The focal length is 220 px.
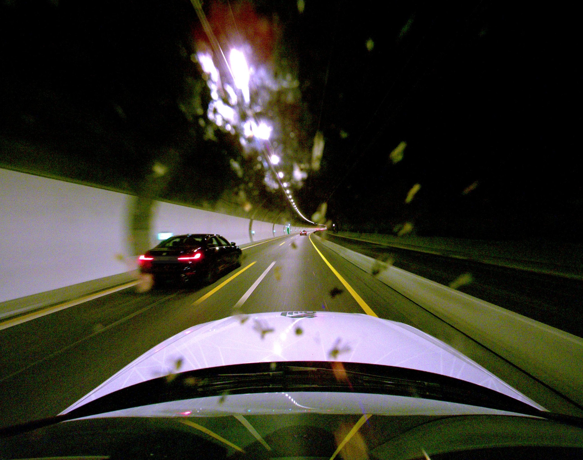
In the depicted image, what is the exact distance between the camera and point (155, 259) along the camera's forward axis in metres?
4.45

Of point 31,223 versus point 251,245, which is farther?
point 251,245

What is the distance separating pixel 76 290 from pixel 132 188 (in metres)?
4.33

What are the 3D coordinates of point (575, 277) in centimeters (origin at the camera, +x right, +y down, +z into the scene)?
(840, 145, 655)

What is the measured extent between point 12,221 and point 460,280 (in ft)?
38.6

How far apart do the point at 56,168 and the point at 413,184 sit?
19.0 m

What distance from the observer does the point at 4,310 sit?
4.28 m

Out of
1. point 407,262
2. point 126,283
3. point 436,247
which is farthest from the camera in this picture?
point 436,247

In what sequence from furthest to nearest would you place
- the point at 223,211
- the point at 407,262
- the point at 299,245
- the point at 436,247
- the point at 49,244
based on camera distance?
the point at 299,245 → the point at 223,211 → the point at 436,247 → the point at 407,262 → the point at 49,244

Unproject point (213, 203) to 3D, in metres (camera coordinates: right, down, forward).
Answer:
(-6.09, -1.85, 16.26)

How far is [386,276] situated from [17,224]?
9.49 m

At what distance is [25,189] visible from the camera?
17.9ft

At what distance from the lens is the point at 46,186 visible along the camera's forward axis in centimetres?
587

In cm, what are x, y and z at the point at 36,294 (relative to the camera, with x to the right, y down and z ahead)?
(-641, 162, 540)

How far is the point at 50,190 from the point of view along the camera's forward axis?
601 centimetres

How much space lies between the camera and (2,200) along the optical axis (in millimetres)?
5080

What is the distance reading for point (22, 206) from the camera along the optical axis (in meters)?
5.46

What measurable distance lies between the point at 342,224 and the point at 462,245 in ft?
140

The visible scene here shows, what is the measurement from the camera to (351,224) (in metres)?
44.6

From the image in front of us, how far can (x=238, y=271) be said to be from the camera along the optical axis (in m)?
8.11

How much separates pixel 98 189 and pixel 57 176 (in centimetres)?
126

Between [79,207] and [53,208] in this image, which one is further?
[79,207]

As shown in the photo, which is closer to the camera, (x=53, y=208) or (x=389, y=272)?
(x=389, y=272)
